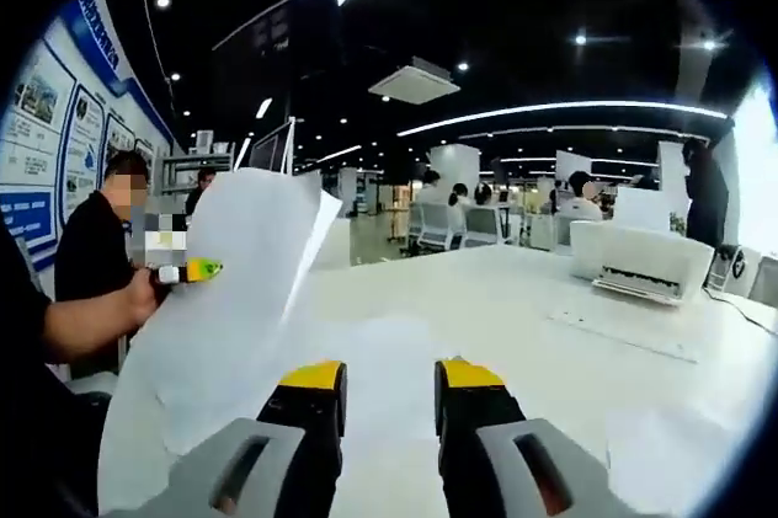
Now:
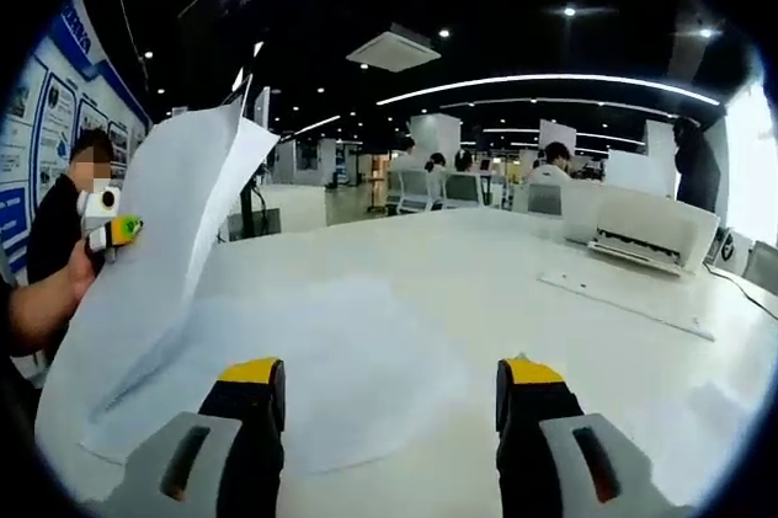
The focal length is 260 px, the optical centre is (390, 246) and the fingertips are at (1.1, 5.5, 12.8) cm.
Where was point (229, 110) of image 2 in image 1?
[307, 179]
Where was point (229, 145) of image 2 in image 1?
[313, 217]
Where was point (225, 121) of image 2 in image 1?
[305, 190]
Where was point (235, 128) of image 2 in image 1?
[318, 200]
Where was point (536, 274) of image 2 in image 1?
[541, 312]
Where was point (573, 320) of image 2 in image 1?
[568, 349]
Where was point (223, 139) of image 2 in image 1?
[306, 209]
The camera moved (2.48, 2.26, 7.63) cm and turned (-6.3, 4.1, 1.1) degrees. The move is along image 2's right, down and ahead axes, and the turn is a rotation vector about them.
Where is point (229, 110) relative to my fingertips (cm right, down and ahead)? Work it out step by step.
Match in image 1: (307, 179)
Lens distortion: too large to triangulate
Depth by eye ≈ 15.0 cm
Right of the camera ≈ -12.3 cm
Down from the camera ≈ -10.4 cm
Offset = (right, down, depth) − fingertips = (-12.3, -10.4, 15.0) − (1.1, 5.5, 12.8) = (-13.4, -15.9, 2.2) cm
If I closed now, would that point be between the fingertips? no
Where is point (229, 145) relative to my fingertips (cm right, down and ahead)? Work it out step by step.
Match in image 1: (313, 217)
Lens distortion: too large to triangulate
Depth by eye ≈ 14.9 cm
Right of the camera ≈ -11.4 cm
Down from the camera ≈ -7.2 cm
Offset = (right, down, depth) − fingertips = (-11.4, -7.2, 14.9) − (1.1, 5.5, 12.8) = (-12.5, -12.7, 2.1) cm
If I closed now, would that point be between the fingertips? no
